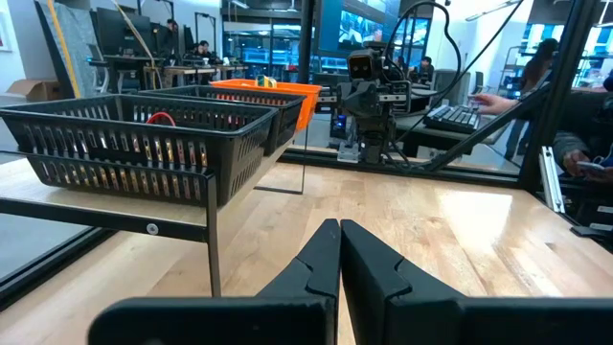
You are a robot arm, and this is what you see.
What's the camera depth reading for the surface at (550,228), in millimetres? Roughly is fine. Leave out the unit.
543
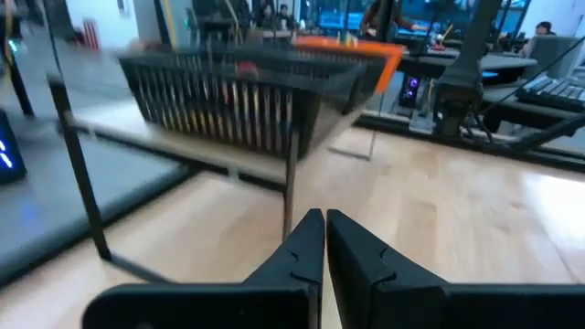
What's the camera depth reading for the surface at (342,281), in millimetres? Roughly is fine. Leave out the unit.
83
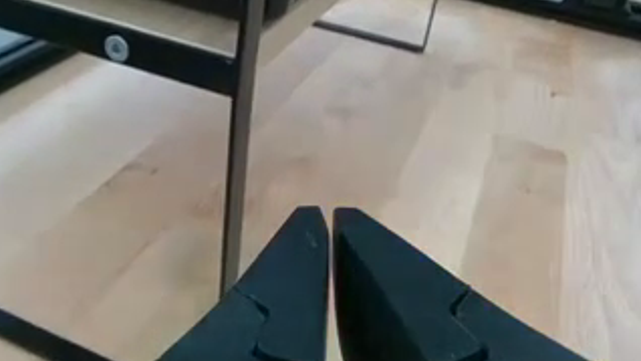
What's the camera depth reading for the surface at (484,323), in millimetres? Roughly is fine. Leave out the unit.
71
